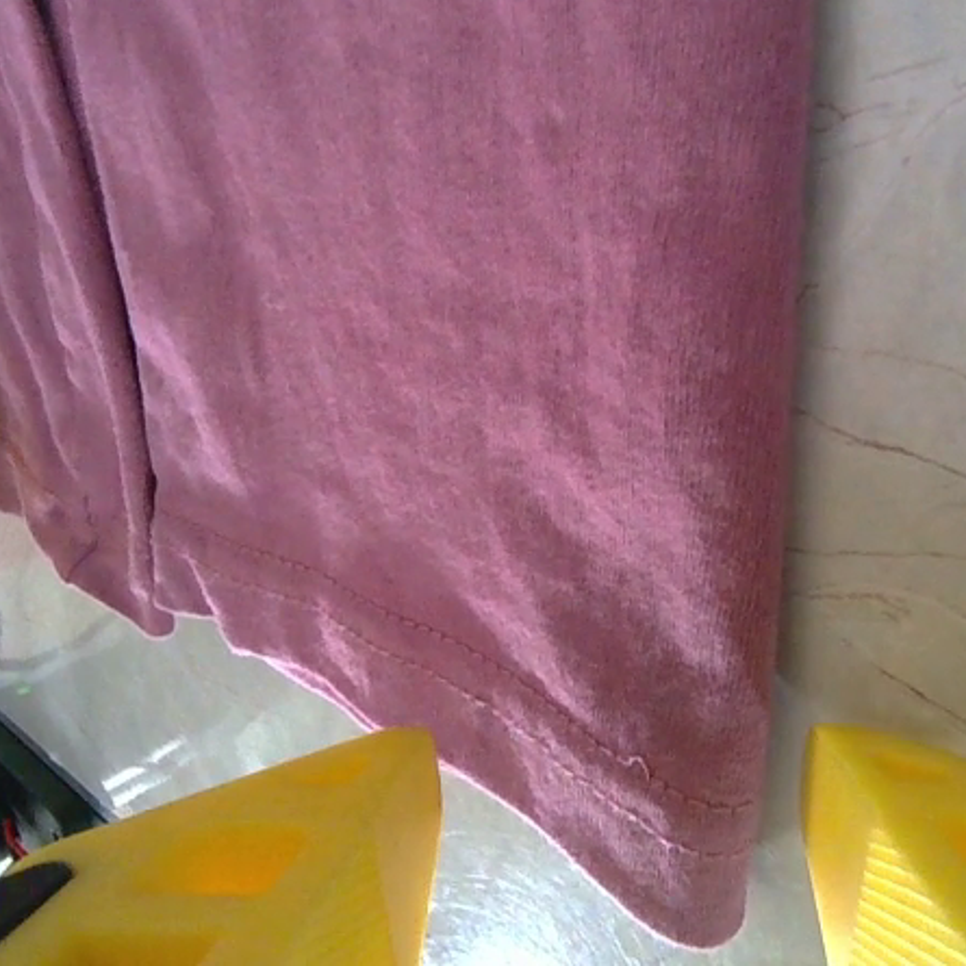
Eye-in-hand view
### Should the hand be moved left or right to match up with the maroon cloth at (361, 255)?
left

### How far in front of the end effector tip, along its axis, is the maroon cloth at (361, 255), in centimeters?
4.0 centimeters

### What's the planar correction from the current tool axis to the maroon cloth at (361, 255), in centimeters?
left 3.3 centimeters; up 4.7 centimeters

